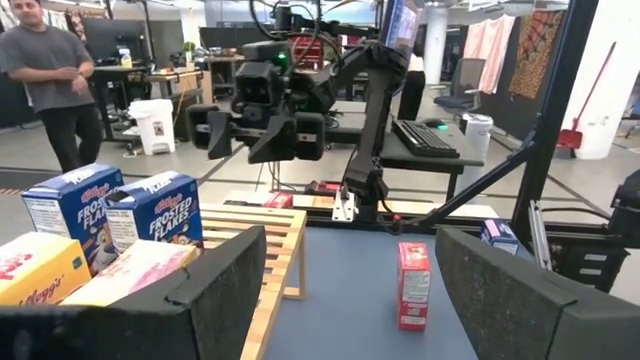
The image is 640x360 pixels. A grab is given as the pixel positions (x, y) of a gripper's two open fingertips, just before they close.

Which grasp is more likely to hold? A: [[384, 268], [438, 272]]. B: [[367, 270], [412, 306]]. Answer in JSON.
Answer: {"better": "A", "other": "misses"}

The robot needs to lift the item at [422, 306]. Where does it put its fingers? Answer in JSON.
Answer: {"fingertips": [[392, 257], [434, 287]]}

